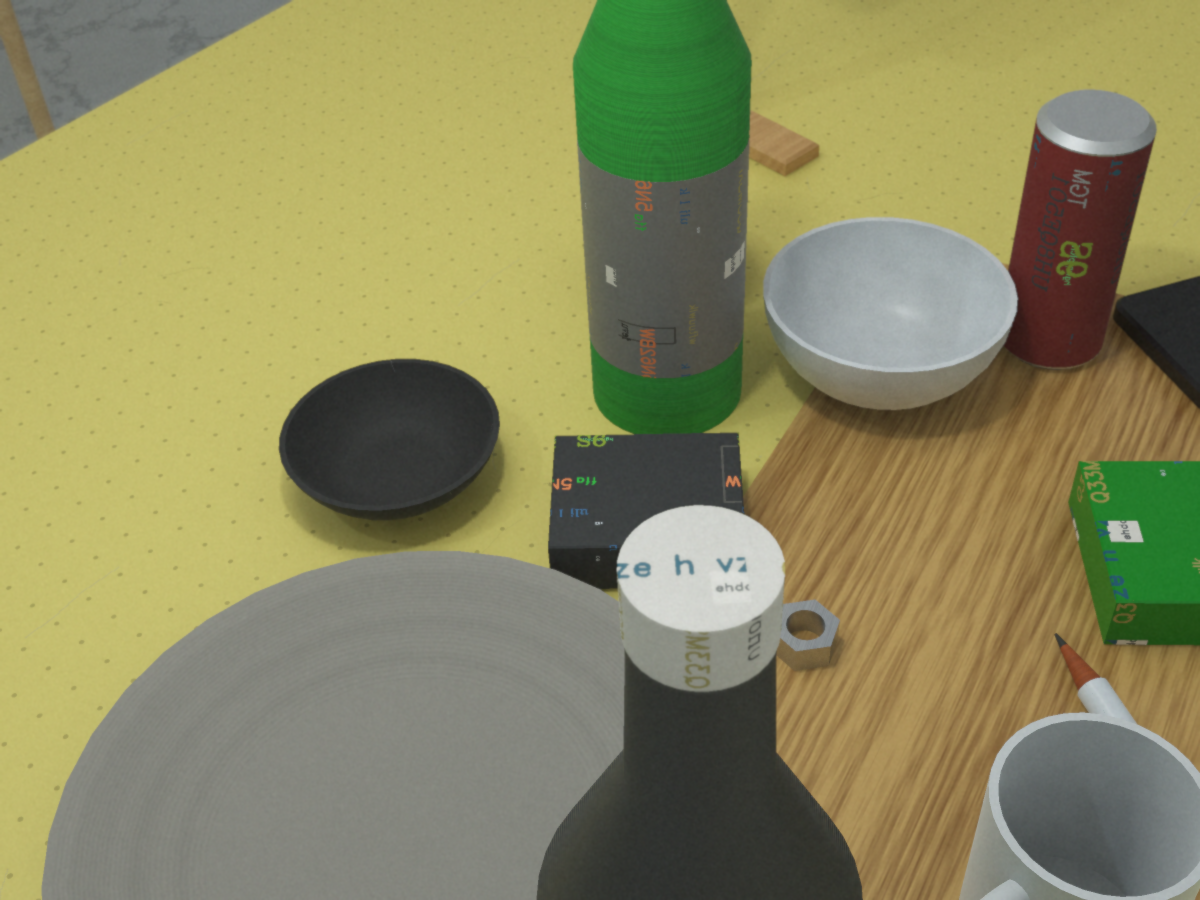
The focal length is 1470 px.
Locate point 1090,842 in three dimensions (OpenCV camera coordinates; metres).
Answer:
(0.178, 0.142, 0.533)

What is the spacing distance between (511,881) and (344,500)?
0.22 meters

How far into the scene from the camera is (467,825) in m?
0.57

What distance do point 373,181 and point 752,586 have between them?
689 millimetres

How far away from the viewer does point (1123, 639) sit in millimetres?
617

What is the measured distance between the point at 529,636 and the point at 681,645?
37.1 cm

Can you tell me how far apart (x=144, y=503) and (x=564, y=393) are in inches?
8.40

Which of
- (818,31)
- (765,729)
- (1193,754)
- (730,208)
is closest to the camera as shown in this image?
(765,729)

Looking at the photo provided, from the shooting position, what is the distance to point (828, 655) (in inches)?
24.16

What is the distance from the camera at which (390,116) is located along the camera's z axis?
0.95m

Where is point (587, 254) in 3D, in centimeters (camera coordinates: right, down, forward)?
(-0.6, -9.0, 67.9)

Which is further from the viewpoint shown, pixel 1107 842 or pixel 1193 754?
pixel 1193 754

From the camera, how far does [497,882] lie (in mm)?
549

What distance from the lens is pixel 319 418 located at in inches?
28.28

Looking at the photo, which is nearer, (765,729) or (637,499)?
(765,729)

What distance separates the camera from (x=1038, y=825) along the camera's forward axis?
20.97 inches

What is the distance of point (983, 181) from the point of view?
872mm
